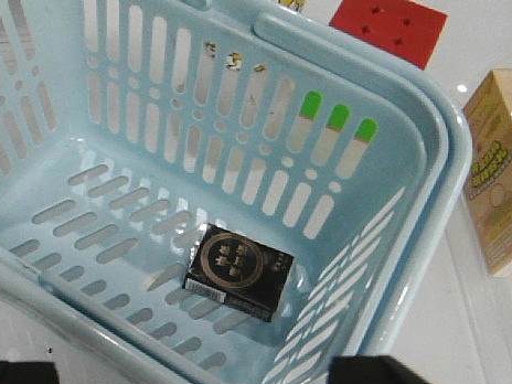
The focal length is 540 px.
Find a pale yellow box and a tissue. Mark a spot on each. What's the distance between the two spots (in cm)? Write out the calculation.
Pale yellow box: pixel (505, 166), depth: about 43.7 cm
Tissue: pixel (240, 270), depth: about 41.0 cm
Offset across the image: about 23.0 cm
Depth offset = 43.7 - 41.0 = 2.7 cm
Total distance = sqrt(offset across the image^2 + depth offset^2) = sqrt(23.0^2 + 2.7^2) = 23.2 cm
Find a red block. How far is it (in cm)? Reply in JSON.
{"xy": [386, 27], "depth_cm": 46.6}
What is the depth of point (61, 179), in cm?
47.1
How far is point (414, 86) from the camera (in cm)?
30.3
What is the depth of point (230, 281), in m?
0.41
